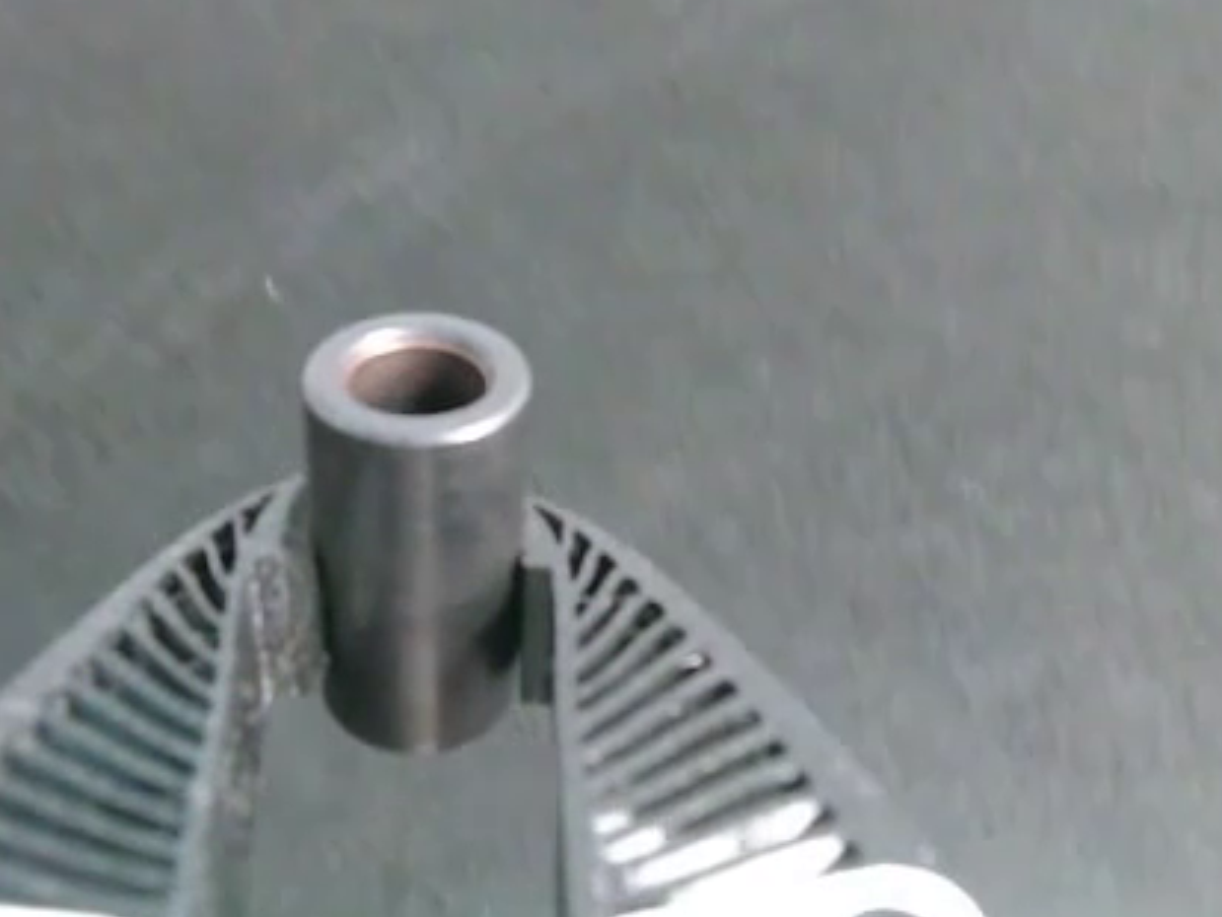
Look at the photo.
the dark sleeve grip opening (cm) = 1.9
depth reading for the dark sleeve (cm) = 11.5
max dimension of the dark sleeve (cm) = 4.2
